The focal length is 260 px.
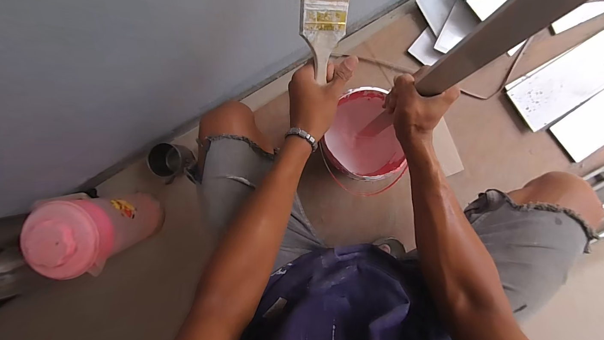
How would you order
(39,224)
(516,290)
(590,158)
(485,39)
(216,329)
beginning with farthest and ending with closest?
(590,158)
(39,224)
(516,290)
(216,329)
(485,39)

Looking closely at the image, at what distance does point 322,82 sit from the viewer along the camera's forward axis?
1.216 feet

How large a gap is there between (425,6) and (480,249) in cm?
59.6

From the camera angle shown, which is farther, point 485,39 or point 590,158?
point 590,158

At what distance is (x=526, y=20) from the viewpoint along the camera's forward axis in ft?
0.65

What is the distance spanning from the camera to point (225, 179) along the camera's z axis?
1.332 ft

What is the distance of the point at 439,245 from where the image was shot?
14.15 inches

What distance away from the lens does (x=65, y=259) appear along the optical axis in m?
0.52

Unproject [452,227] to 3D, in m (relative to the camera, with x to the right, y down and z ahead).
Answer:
(0.204, 0.077, 0.357)

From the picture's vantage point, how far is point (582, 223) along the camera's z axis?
38.9 centimetres

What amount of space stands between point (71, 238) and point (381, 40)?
2.743 ft

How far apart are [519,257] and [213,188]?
47.4cm

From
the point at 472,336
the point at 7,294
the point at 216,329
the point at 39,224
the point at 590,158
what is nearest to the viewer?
the point at 216,329

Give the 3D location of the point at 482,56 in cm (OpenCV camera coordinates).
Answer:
(17.0, -10.7, 24.9)

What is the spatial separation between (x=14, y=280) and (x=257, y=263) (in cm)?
88.1

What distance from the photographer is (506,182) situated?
0.68 meters

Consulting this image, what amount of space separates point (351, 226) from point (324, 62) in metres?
0.49

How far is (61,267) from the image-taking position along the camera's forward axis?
51.8cm

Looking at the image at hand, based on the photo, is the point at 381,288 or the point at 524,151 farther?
the point at 524,151

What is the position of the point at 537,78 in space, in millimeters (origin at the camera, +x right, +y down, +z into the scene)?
(581, -226, 651)

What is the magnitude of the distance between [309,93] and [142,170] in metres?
0.67

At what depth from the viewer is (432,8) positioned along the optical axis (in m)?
0.65

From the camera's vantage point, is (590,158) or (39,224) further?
(590,158)
